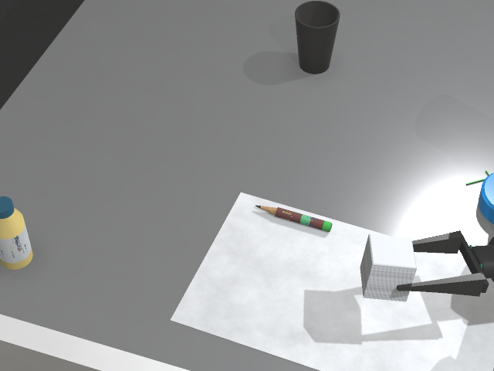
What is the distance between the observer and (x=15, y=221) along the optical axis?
1.314 metres

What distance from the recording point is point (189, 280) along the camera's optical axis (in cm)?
135.3

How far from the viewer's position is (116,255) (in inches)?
54.56

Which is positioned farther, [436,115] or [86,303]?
[436,115]

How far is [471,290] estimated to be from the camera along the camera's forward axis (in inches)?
44.96

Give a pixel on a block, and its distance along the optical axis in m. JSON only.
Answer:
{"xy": [387, 267], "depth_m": 1.113}

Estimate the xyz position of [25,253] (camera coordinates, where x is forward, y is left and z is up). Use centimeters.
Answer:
(135.8, 31.6, -9.7)

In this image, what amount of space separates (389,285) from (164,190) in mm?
468

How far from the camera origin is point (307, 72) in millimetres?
1665

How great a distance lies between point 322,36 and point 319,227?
1.189 feet

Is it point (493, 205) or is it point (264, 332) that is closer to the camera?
point (264, 332)

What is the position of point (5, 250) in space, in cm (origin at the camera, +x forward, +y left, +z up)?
(133.7, 34.0, -9.2)

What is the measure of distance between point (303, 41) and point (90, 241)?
1.665 ft

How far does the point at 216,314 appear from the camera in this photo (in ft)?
4.307

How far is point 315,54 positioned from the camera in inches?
63.99

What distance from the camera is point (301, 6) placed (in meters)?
1.620

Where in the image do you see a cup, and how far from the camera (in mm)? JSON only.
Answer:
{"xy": [316, 38], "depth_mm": 1595}

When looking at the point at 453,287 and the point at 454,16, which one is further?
the point at 454,16

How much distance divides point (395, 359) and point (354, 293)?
0.119 metres
